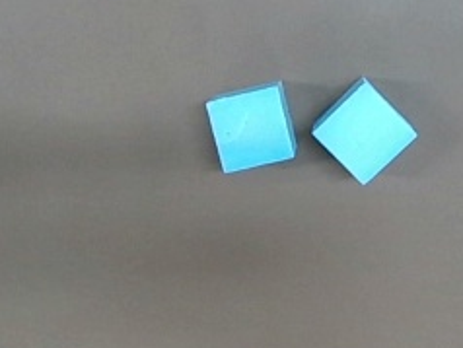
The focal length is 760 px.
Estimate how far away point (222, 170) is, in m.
0.679
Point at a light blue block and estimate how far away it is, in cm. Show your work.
Position in the image: (362, 129)
Endpoints: (336, 104), (390, 160)
Apparent size = √((390 − 336)² + (160 − 104)²) = 78 px
True size ≈ 6.3 cm
Distance = focal length × true size / apparent size = 760 × 6.3 / 78 = 61.4 cm
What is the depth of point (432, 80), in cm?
65.0
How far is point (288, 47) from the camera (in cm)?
65.3
